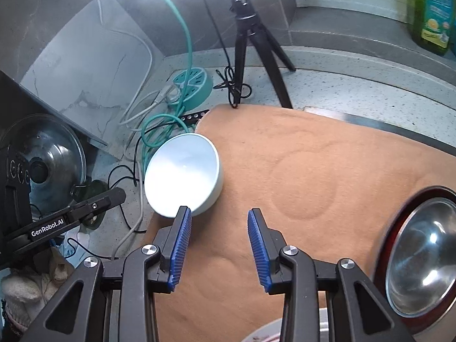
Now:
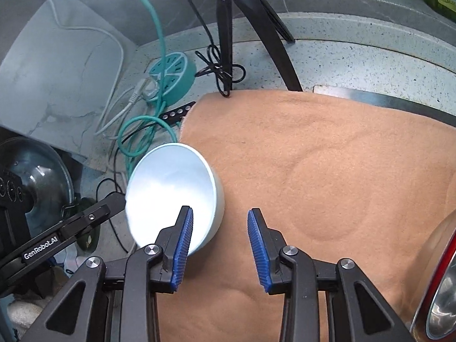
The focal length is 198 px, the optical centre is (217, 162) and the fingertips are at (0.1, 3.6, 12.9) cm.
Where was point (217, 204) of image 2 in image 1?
[217, 182]
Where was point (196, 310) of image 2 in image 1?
[186, 277]
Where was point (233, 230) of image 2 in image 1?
[227, 206]
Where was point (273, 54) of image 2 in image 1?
[273, 79]
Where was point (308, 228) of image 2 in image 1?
[285, 208]
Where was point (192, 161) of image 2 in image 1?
[205, 148]
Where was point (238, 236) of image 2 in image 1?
[231, 211]
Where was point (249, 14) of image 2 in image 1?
[257, 48]
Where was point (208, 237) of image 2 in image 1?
[205, 206]
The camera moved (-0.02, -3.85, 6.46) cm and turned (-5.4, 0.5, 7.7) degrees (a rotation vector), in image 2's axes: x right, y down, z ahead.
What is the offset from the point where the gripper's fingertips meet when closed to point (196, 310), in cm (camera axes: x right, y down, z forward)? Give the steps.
Same point in image 1: (186, 277)
Lens distortion: too large to triangulate
Depth by eye: about 18.8 cm
Right of the camera: about -2.5 cm
Down from the camera: about 17.9 cm
Offset = (right, down, depth) - fingertips = (-2.5, 17.9, 18.8) - (0.1, 3.6, 12.9) = (-2.6, 14.3, 5.9) cm
Between the fingers? no
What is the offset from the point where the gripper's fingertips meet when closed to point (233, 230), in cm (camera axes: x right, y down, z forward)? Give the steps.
Same point in image 1: (227, 206)
Lens distortion: small
Corrected for the turn = (227, 206) rotated by (5.4, -0.5, -7.7) degrees = (230, 185)
Shift in y = 185 - 230 = -45 px
Pixels from centre = 185 - 162 = 23 px
Depth = (focal length * move down - pixels from centre * move ahead) / shift = (198 * (-3.85) - 23 * 6.46) / (-45) = (-762.3 - 148.58) / (-45) = -910.88 / (-45) = 20.2 cm
Right of the camera: about 1.7 cm
Down from the camera: about 7.3 cm
Offset = (right, down, depth) - fingertips = (1.7, 7.3, 20.2) - (0.1, 3.6, 12.9) = (1.6, 3.7, 7.3) cm
Between the fingers? no
